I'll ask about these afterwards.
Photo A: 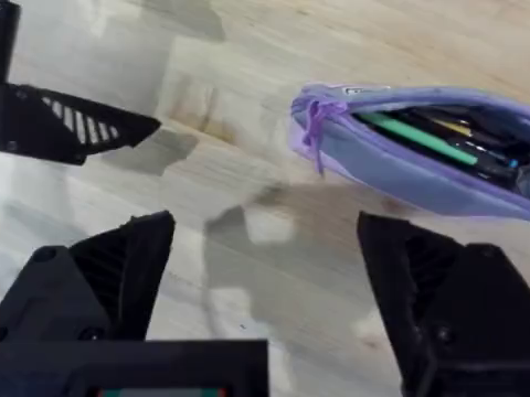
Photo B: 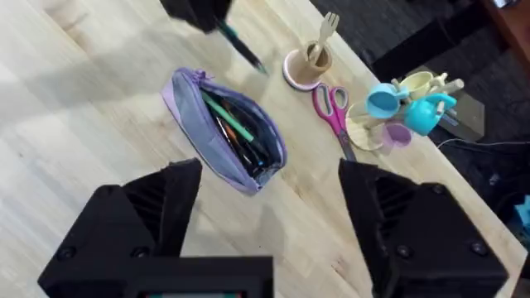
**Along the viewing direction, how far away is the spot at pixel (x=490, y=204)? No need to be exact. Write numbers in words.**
one hundred eighty-three centimetres

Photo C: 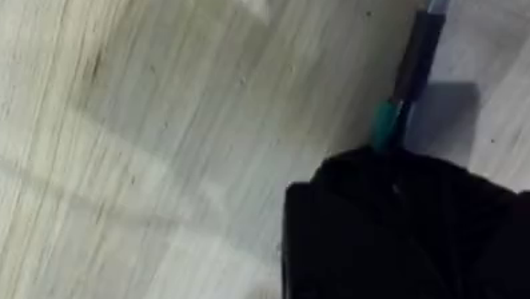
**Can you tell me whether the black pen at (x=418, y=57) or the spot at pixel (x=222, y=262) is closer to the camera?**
the black pen at (x=418, y=57)

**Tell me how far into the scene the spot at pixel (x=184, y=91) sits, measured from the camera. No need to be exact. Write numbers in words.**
nineteen centimetres

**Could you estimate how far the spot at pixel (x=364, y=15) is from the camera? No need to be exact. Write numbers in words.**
eighteen centimetres

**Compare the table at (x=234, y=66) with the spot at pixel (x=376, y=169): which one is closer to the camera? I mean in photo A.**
the spot at pixel (x=376, y=169)

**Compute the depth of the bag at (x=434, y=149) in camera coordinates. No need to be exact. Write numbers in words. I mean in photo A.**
thirty-five centimetres

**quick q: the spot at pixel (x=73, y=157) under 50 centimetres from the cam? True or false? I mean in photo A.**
true

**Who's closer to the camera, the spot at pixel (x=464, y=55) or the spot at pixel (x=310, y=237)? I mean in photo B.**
the spot at pixel (x=310, y=237)

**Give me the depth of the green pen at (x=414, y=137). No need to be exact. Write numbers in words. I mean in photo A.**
thirty-four centimetres

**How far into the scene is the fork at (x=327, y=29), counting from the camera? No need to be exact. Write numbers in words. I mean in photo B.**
fifty centimetres

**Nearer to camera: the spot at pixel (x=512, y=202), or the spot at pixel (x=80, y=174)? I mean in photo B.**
the spot at pixel (x=80, y=174)

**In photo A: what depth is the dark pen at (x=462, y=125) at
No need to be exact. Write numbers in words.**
thirty-five centimetres

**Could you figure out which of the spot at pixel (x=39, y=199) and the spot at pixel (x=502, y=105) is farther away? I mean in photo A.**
the spot at pixel (x=39, y=199)

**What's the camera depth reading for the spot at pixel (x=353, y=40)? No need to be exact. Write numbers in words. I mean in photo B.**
one hundred eighty-one centimetres

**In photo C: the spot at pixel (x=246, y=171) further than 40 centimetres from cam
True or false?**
false

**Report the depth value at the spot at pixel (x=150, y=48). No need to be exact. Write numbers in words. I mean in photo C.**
eighteen centimetres

